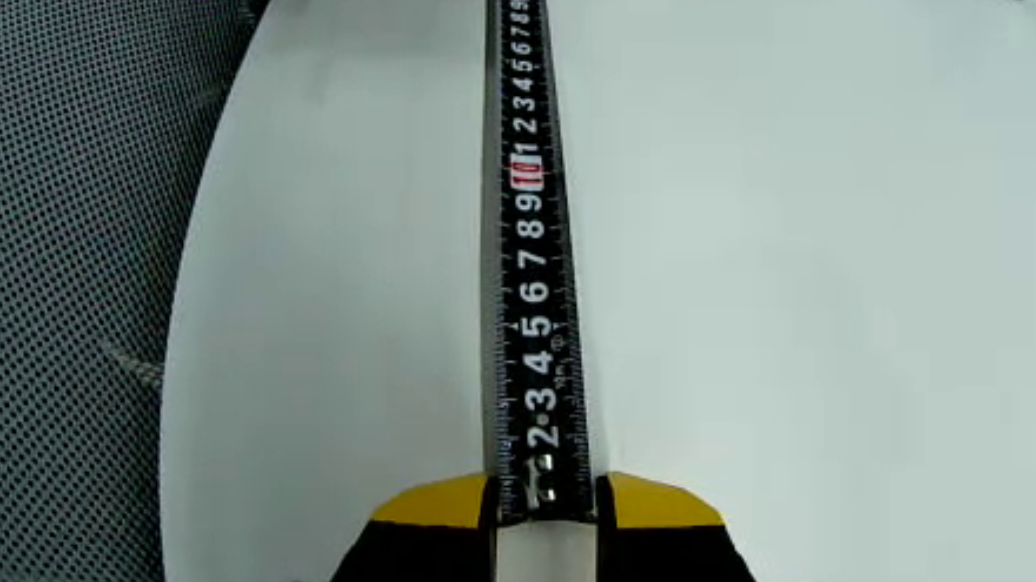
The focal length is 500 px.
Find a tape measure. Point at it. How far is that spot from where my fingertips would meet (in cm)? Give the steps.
Where the fingertips would meet: pixel (561, 455), depth ≈ 12.5 cm
Tape measure: pixel (538, 413), depth ≈ 12.5 cm
Forward = object depth - fingertip depth = 12.5 - 12.5 = 0.0 cm
Right of the fingertips ≈ -0.6 cm
Down from the fingertips ≈ -1.3 cm
Distance = √(forward² + right² + down²) = √(0.0² + (-0.6)² + (-1.3)²) = 1.4 cm
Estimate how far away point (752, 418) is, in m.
0.135
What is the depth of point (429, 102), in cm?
18.4
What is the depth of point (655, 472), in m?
0.129
